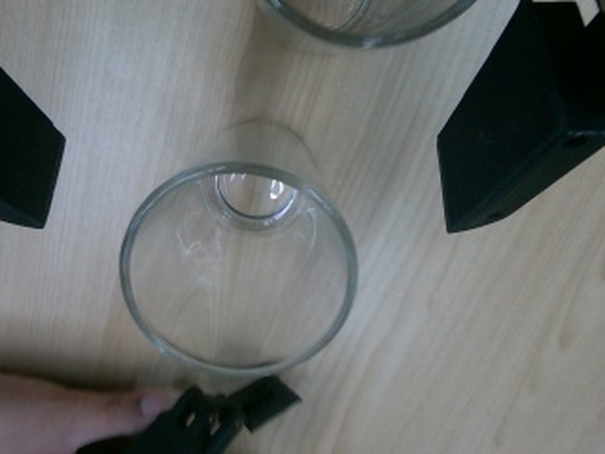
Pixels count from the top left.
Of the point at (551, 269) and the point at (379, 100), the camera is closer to the point at (379, 100).
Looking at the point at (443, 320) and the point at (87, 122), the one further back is the point at (443, 320).
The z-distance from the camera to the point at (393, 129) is 21 cm.
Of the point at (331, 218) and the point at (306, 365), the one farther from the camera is the point at (306, 365).
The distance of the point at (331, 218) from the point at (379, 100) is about 12 cm.
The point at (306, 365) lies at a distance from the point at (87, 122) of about 18 cm.
